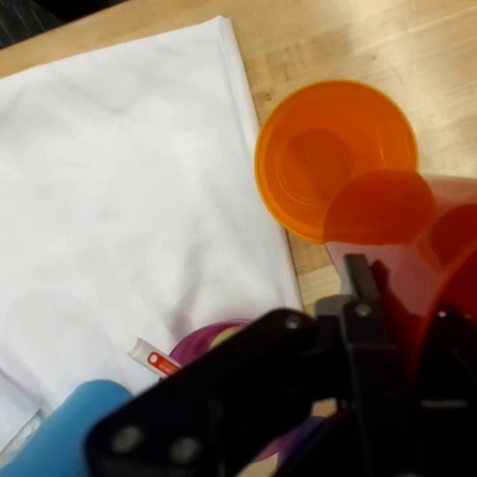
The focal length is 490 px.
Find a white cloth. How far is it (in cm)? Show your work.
Location: (63, 199)
Endpoints: (7, 76), (90, 380)
Apparent size = √((90 - 7)² + (380 - 76)²) = 315 px
Actual size ≈ 26.2 cm
Distance from the camera = focal length × actual size / apparent size = 490 × 26.2 / 315 = 40.8 cm
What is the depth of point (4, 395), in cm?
41.4
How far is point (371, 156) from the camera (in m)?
0.299
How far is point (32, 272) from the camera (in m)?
0.413
